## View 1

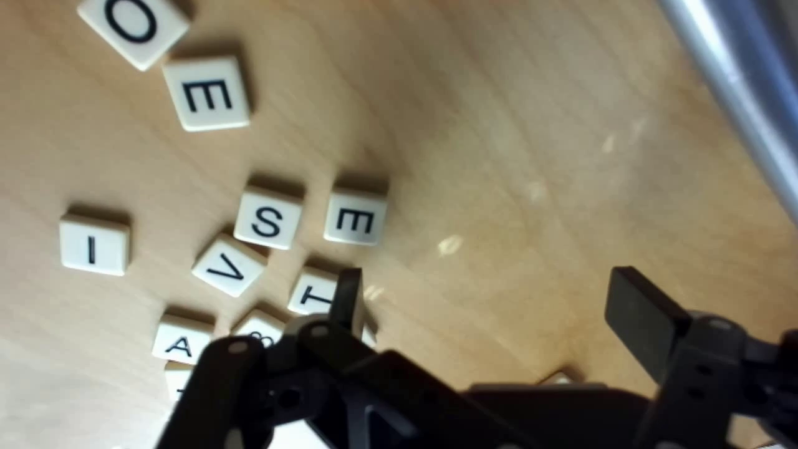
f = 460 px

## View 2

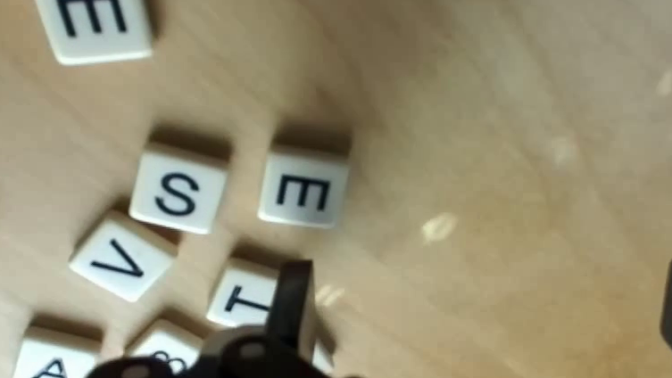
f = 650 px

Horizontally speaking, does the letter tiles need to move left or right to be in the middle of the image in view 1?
right
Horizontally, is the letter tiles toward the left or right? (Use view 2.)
left
